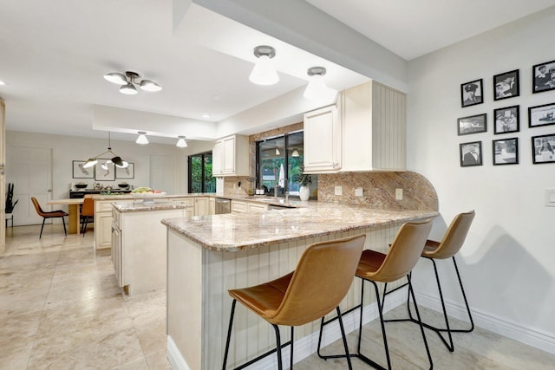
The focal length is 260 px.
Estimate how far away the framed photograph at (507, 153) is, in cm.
203.5
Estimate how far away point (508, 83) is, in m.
2.033
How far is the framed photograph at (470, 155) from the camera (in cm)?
222.7
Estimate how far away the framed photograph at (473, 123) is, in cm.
221.3
